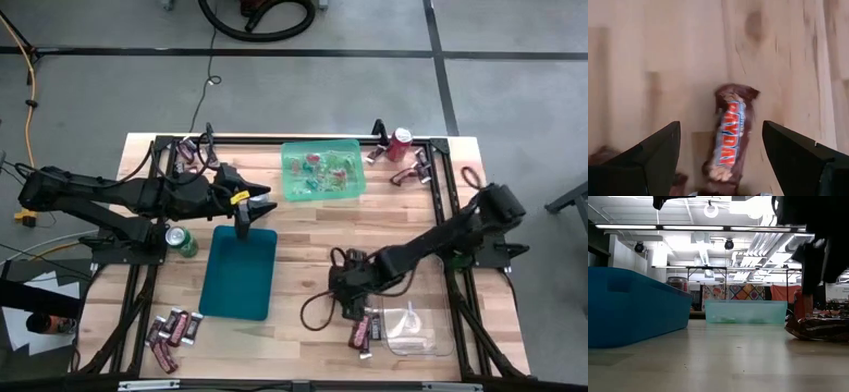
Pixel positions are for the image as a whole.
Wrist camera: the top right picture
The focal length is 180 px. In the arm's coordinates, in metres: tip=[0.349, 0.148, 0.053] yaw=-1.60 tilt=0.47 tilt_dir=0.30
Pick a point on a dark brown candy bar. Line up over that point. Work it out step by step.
Dark brown candy bar: pixel (730, 138)
Spot straight below the gripper: (727, 124)
Gap right in the picture ≈ 0.002 m
Gap up in the picture ≈ -0.011 m
Picture right, in the arm's axes = (cos(yaw), sin(yaw)) = (cos(-1.60), sin(-1.60)) = (-0.029, -1.000)
Picture up, in the arm's axes = (-sin(yaw), cos(yaw)) = (1.000, -0.029)
Move = gap right × picture right + gap up × picture up = 0.002 × (-0.029, -1.000) + (-0.011) × (1.000, -0.029) = (-0.011, -0.002) m
Goal = tip + move = (0.349, 0.148) + (-0.011, -0.002) = (0.338, 0.146) m
Length of the move = √((-0.011)² + (-0.002)²) = 0.011 m
Lined up before the move (within 0.02 m)? 0.011 < 0.02, so yes
